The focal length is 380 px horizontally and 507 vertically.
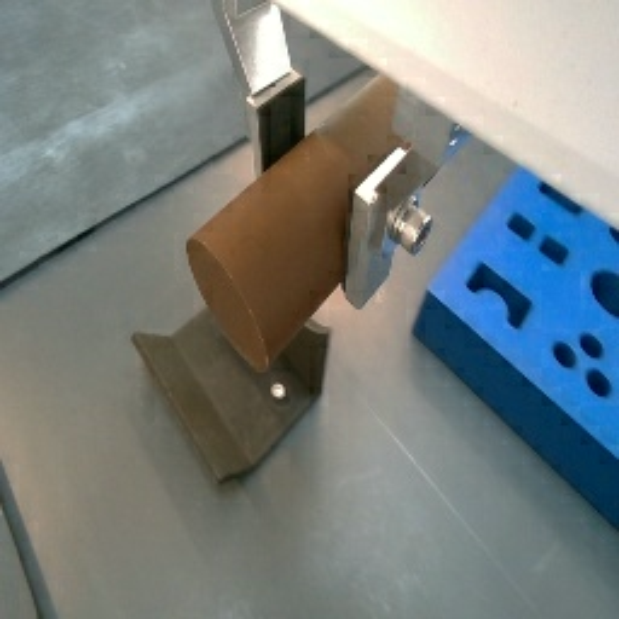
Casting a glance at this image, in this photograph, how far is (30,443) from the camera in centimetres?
29.7

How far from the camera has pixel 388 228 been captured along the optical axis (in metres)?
0.11

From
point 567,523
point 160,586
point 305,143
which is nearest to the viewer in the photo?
point 305,143

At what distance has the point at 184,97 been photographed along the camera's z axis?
442 mm

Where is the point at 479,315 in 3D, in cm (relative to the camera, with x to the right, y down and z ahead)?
(14.7, 0.4, 31.1)

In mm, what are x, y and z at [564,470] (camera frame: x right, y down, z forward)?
(210, 97, 299)

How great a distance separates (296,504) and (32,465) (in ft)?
0.67

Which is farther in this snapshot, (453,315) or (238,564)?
(453,315)

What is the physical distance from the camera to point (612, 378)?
289 millimetres

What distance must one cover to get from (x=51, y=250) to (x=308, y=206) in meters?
0.37

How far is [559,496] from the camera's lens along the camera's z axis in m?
0.30

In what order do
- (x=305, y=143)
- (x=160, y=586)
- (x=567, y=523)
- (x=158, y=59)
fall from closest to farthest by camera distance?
1. (x=305, y=143)
2. (x=160, y=586)
3. (x=567, y=523)
4. (x=158, y=59)

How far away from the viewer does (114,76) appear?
0.41 metres

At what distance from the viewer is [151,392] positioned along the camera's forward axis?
321mm

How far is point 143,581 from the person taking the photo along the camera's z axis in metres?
0.26

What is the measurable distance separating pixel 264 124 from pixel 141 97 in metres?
0.36

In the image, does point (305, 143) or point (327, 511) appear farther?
point (327, 511)

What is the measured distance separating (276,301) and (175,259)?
0.31 meters

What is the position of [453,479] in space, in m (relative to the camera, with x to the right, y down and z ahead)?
(0.120, 0.102, 0.299)

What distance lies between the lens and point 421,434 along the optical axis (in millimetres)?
316

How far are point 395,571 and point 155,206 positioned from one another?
0.36m

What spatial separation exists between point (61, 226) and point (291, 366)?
0.26 m

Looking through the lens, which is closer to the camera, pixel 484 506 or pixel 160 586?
pixel 160 586
